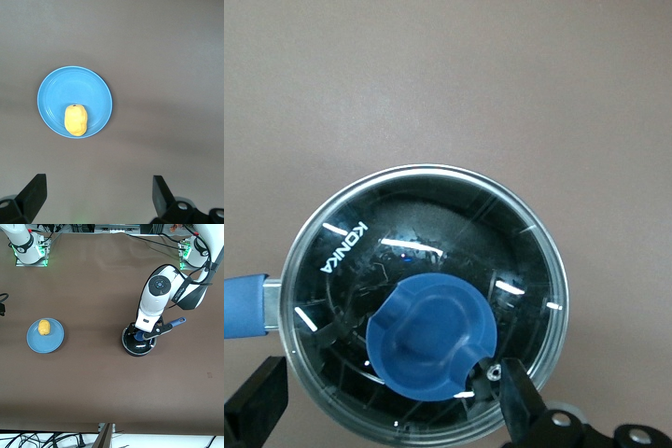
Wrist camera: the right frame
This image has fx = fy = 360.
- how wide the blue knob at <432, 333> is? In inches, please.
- about 2.0 in
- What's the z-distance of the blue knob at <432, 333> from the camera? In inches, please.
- about 6.8 in
